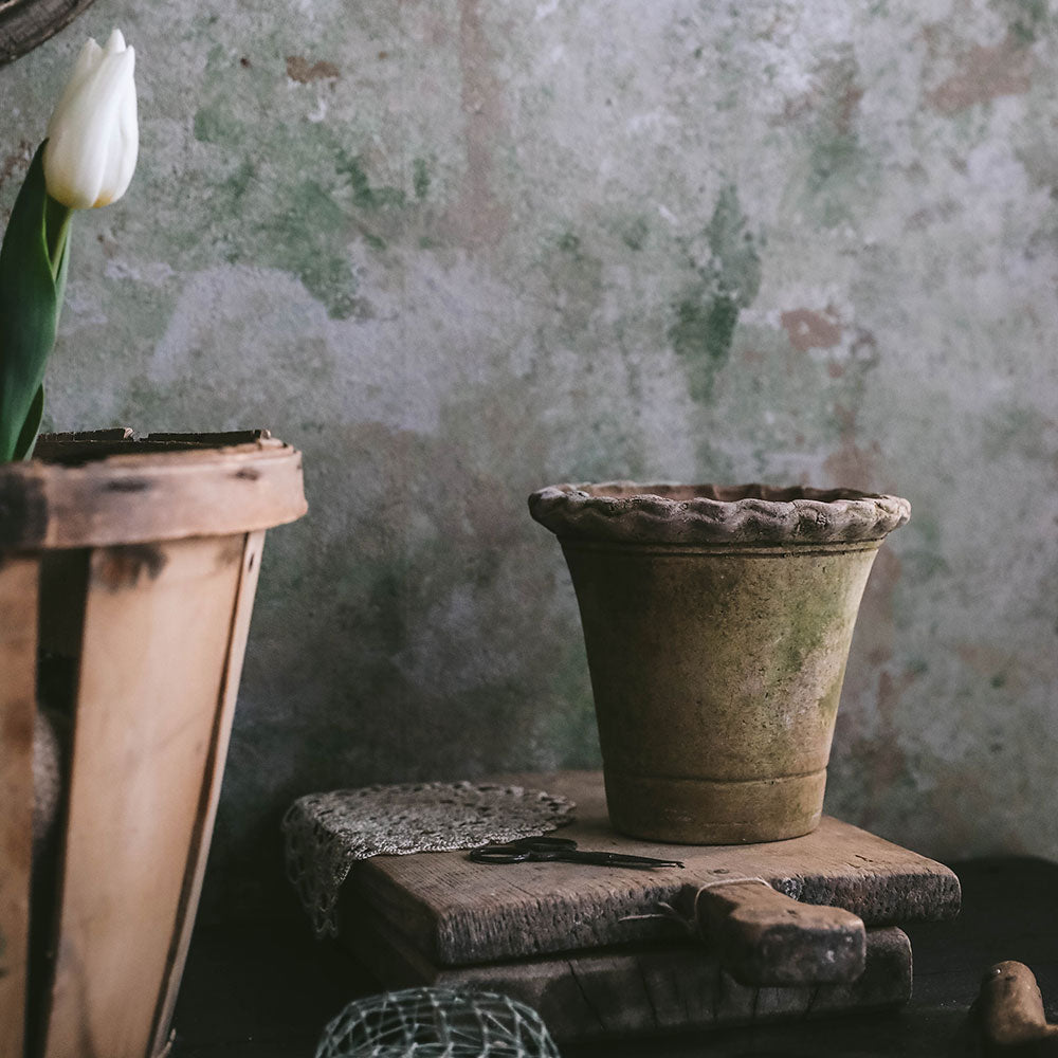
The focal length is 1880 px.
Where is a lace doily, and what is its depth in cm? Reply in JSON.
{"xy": [403, 831], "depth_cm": 93.5}
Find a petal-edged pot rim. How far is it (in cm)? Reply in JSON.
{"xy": [716, 513], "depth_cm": 87.8}
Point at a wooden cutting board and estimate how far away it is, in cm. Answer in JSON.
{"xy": [610, 895], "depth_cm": 84.1}
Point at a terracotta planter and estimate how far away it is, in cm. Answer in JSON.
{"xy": [716, 644], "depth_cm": 90.3}
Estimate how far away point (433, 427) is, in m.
1.045
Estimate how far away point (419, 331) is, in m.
1.039
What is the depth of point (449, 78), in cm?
103.7
